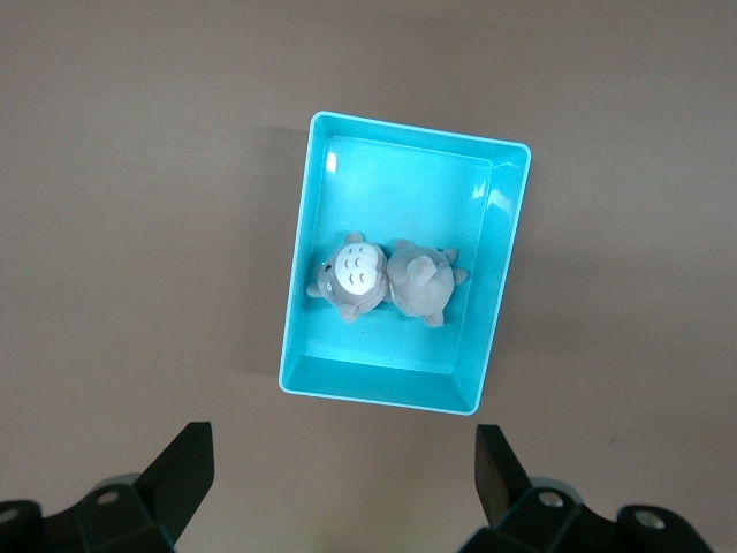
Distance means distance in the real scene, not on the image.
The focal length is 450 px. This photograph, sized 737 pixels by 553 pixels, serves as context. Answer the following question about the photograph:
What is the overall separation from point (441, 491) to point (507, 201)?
442mm

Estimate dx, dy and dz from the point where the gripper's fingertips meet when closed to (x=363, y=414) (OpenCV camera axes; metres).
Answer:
(-0.002, 0.130, 0.481)

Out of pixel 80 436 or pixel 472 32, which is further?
pixel 80 436

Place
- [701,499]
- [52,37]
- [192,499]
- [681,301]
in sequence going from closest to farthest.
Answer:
1. [192,499]
2. [52,37]
3. [681,301]
4. [701,499]

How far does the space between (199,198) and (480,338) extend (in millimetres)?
401

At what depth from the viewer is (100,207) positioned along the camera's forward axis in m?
0.576

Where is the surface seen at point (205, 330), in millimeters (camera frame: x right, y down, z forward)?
(-229, 67, 613)

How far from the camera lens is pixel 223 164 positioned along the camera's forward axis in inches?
22.53

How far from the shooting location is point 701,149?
23.27 inches

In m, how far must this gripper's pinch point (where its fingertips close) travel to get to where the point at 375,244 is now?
0.414

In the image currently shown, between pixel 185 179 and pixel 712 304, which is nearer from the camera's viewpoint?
pixel 185 179

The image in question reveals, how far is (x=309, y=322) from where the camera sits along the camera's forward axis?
2.027 feet

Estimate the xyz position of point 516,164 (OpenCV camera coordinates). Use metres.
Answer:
(0.166, -0.135, 0.513)

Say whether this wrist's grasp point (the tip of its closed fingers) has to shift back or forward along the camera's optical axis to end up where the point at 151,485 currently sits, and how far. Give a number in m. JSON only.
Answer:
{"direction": "back", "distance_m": 0.048}

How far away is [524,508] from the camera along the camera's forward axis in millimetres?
106

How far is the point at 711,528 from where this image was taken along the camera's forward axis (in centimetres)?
70.4

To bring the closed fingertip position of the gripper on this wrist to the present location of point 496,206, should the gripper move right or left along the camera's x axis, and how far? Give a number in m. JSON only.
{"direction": "right", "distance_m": 0.166}

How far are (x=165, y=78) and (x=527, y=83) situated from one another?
0.457 meters

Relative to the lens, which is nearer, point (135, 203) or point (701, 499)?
point (135, 203)

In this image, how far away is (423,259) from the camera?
508mm

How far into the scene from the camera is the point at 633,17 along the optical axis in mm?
557

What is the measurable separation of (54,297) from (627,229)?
0.783m

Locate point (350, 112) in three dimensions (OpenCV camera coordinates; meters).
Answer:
(-0.027, -0.215, 0.566)

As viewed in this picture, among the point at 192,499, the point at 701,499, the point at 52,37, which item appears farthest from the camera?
the point at 701,499

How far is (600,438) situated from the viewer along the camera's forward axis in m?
0.666

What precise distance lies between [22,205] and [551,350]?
73.8cm

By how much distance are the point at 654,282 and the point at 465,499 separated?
421 millimetres
